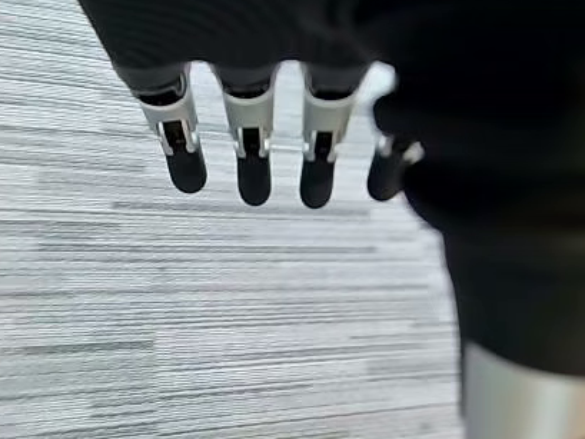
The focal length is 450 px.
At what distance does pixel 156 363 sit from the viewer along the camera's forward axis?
0.57 meters

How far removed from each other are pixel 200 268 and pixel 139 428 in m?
0.22

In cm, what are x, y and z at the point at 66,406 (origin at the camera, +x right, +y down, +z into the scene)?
(-26.7, 22.3, 53.1)

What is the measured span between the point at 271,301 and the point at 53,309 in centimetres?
27.3

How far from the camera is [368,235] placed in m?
0.72

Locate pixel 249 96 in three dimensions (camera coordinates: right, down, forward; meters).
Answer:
(-0.013, -0.039, 0.150)

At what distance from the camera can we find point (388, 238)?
28.74 inches

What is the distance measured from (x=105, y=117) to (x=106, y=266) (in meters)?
0.22

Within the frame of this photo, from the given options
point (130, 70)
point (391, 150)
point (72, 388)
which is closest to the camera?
point (130, 70)

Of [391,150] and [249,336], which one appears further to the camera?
[249,336]

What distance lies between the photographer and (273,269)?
2.163 ft

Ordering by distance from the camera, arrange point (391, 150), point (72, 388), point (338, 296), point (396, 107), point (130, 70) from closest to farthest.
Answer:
point (396, 107) < point (130, 70) < point (391, 150) < point (72, 388) < point (338, 296)

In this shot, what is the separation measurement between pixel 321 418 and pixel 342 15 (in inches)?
24.23

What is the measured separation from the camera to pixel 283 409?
1.937 ft

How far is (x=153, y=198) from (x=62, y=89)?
0.20m

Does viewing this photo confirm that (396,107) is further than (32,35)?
No

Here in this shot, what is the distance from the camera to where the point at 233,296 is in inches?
24.78

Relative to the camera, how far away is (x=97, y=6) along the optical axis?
3.37 inches

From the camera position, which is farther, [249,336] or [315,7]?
[249,336]

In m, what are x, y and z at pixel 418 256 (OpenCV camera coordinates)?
(0.210, 0.062, 0.733)

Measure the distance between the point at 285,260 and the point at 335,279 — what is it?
0.08m

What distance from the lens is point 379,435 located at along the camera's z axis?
0.61 m

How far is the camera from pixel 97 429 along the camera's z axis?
1.738 feet
